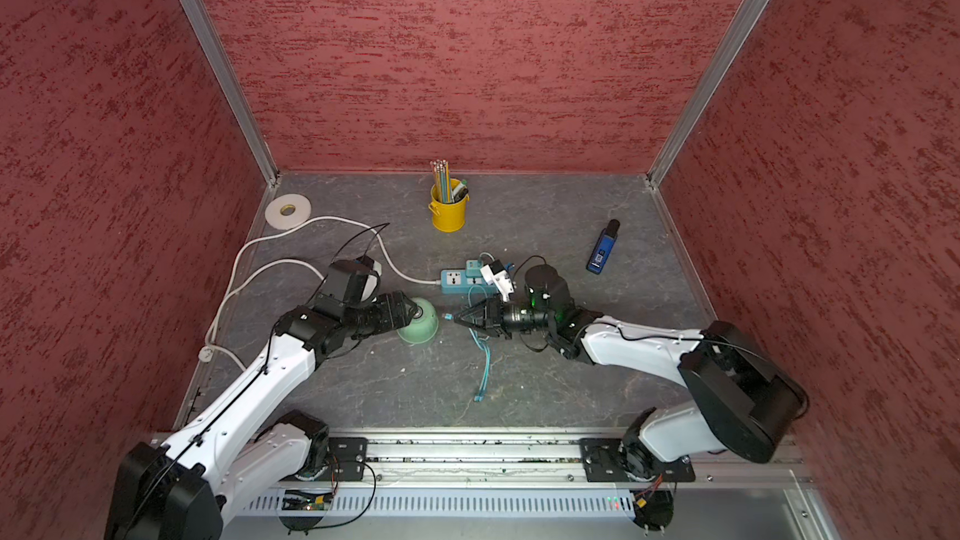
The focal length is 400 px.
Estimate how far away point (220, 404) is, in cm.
46.1
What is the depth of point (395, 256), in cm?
104.6
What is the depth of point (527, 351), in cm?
89.0
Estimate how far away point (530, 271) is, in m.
0.71
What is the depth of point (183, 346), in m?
0.86
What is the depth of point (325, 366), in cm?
86.8
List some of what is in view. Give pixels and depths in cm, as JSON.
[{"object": "pencils bundle in bucket", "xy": [443, 196], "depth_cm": 104.2}, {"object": "white tape roll", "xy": [282, 215], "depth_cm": 112.5}]
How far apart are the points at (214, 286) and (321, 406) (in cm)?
40.8
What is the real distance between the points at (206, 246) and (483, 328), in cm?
67.4
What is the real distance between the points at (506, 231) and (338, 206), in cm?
48.3
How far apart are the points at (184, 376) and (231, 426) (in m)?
0.55
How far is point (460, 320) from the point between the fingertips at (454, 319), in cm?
1.5
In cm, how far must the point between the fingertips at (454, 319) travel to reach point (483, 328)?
7.1
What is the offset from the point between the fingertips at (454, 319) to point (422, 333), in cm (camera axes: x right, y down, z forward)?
-6.5, 3.4, 1.9
